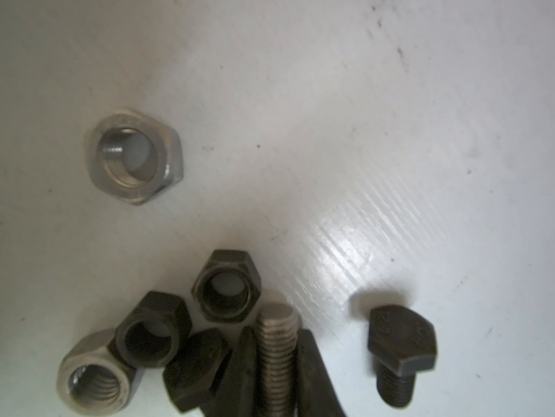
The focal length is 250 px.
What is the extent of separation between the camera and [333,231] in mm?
87

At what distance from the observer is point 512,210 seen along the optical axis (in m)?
0.09

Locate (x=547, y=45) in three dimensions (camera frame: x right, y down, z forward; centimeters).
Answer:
(8.9, -5.0, 7.9)

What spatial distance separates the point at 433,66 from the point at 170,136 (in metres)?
0.09

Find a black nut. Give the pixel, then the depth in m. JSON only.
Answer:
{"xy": [227, 286], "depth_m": 0.084}

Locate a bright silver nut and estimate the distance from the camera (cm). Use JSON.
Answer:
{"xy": [95, 381], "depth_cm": 8.6}

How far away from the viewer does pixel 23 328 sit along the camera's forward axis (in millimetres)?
86

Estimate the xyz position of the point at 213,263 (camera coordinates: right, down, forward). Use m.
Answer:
(-0.020, 0.016, 0.077)

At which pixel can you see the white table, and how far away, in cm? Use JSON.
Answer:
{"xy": [422, 138], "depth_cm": 8.2}

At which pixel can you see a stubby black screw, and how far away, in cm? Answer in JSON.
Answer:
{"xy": [400, 354], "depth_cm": 7.8}

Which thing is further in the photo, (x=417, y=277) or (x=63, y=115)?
(x=417, y=277)

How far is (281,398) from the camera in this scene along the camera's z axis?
64 mm

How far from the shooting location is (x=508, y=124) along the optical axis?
0.08 m

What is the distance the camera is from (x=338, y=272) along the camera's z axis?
0.09m

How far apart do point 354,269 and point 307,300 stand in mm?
21

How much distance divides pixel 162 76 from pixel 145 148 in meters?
0.02

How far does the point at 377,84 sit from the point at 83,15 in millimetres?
88

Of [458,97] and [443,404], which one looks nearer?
[458,97]

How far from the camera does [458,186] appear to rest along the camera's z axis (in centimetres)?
8.7

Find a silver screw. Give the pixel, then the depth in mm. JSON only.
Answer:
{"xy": [276, 368], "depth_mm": 73}

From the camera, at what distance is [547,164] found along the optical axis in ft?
0.29
